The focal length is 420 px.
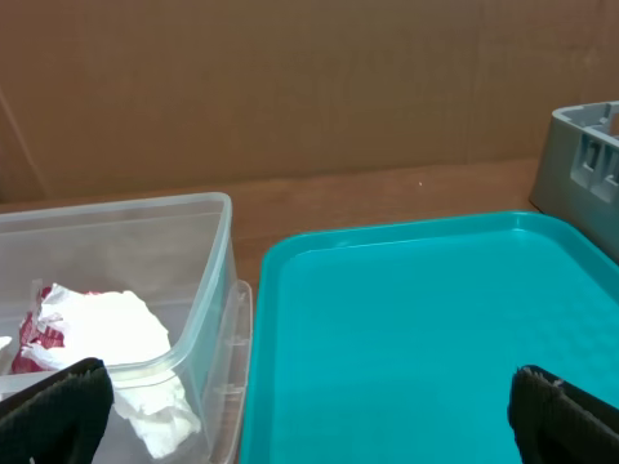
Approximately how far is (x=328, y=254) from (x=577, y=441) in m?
0.359

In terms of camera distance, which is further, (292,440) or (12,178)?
(12,178)

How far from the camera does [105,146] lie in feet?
2.002

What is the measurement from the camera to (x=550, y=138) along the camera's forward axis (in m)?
0.441

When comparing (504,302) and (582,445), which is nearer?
(582,445)

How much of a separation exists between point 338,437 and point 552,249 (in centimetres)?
27.4

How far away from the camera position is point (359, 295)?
36.7 cm

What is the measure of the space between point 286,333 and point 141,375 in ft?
0.530

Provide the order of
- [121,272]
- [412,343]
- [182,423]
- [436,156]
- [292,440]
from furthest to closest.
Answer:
[436,156]
[121,272]
[412,343]
[292,440]
[182,423]

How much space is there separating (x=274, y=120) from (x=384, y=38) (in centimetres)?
18.0

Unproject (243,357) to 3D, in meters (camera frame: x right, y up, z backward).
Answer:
(-0.050, -0.094, -0.314)

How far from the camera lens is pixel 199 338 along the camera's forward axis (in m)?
0.209

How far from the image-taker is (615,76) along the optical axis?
0.541 metres

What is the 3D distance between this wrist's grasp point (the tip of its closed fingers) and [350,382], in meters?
0.208

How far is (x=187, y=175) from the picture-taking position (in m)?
0.632

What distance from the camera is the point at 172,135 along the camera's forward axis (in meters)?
0.600

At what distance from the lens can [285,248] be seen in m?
0.426

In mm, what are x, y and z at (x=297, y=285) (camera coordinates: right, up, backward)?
(-11, -50, -390)

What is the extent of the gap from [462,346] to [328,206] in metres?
0.262

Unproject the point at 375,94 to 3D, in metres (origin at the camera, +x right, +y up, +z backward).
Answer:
(0.089, 0.184, -0.562)

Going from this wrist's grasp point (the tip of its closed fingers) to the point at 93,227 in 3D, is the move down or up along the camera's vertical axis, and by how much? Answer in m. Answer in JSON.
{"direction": "up", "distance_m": 0.038}

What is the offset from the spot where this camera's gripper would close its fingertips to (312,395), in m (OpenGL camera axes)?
(0.003, -0.077, -0.189)

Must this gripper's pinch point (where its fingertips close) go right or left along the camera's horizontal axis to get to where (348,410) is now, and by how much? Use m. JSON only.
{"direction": "right", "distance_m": 0.026}

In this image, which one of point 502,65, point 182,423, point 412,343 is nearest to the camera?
point 182,423

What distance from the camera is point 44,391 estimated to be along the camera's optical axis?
0.074 meters

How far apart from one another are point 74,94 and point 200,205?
37.5cm

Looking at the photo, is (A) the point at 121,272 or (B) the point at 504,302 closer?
(B) the point at 504,302
